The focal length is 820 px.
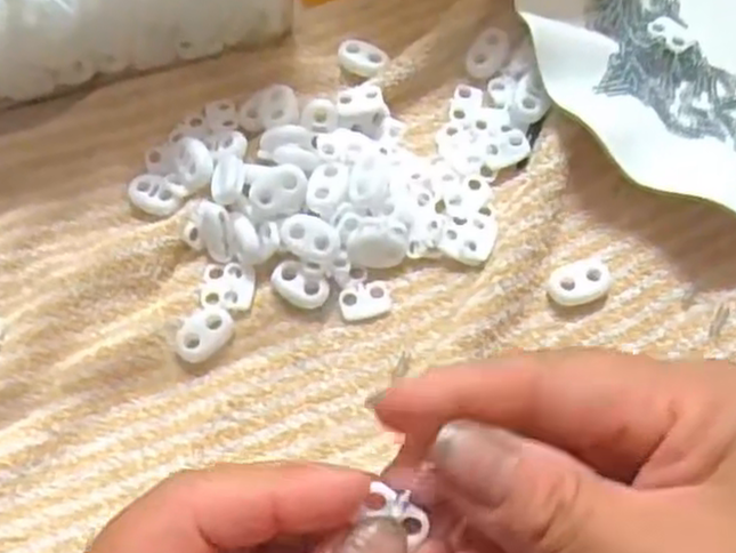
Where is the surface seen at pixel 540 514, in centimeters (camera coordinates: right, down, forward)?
(3.6, 4.9, 17.0)

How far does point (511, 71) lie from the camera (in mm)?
333

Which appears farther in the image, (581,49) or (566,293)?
(581,49)

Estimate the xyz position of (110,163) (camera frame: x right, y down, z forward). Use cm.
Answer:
(-10.5, -4.6, 33.3)

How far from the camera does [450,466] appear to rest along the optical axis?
174 millimetres

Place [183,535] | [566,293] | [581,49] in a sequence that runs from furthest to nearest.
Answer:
[581,49] → [566,293] → [183,535]

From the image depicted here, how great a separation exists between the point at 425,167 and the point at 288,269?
2.63 inches

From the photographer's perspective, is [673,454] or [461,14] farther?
[461,14]

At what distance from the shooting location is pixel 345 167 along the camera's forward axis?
30.9 centimetres

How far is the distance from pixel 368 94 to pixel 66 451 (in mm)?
173

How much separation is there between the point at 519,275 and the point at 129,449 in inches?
5.97

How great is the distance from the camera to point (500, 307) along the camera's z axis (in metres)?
0.292

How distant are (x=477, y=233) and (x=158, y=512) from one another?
0.172m

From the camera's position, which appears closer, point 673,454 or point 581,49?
point 673,454

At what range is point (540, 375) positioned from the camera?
0.185m

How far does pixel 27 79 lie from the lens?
1.049ft

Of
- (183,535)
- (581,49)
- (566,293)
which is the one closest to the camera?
(183,535)

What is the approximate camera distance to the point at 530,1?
12.93 inches

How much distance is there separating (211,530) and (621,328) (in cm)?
17.9

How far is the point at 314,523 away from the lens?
0.592 ft

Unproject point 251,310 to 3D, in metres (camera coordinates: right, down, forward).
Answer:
(-0.043, 0.012, 0.304)

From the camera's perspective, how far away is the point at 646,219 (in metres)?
0.308

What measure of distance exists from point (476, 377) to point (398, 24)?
21.3cm
